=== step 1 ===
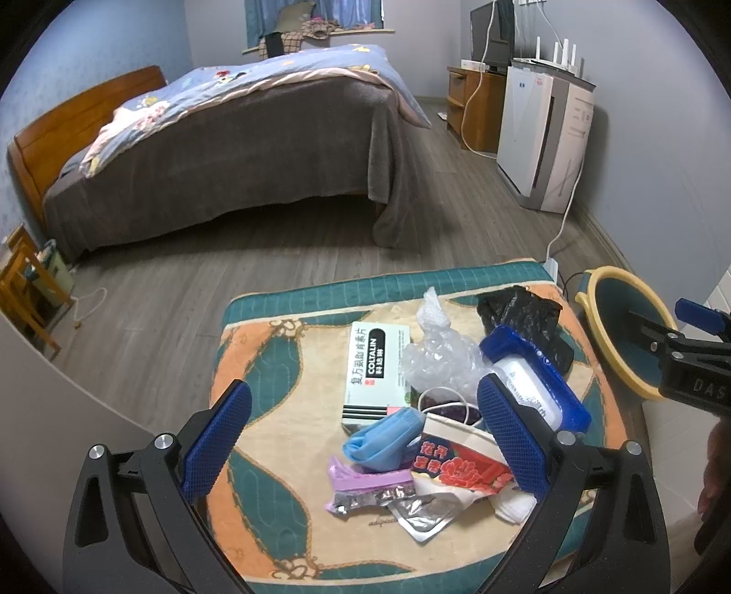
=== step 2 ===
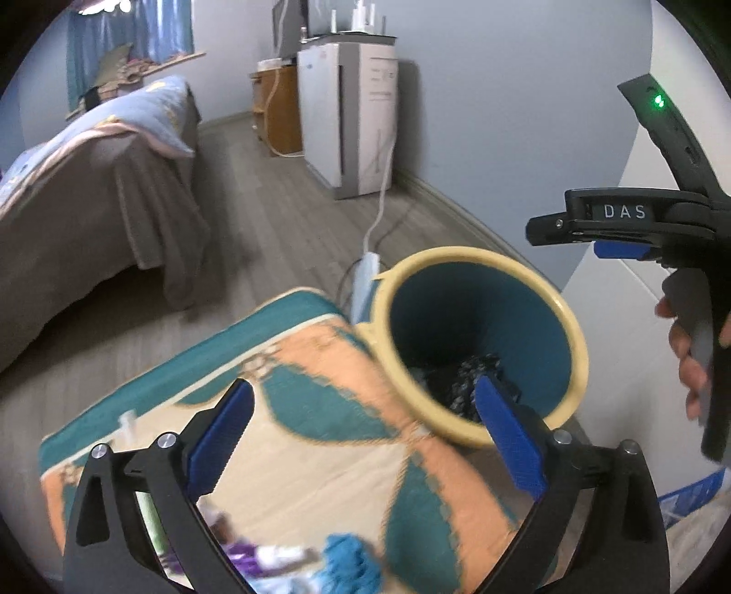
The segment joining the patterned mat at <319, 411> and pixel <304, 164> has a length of 126 centimetres.
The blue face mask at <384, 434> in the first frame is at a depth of 22 centimetres.
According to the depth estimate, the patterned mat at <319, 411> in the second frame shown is 24 centimetres from the camera.
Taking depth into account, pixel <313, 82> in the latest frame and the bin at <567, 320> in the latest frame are 100 centimetres apart.
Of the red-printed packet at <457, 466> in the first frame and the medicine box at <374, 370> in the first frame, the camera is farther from the medicine box.
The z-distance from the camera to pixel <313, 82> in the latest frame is 74 centimetres.
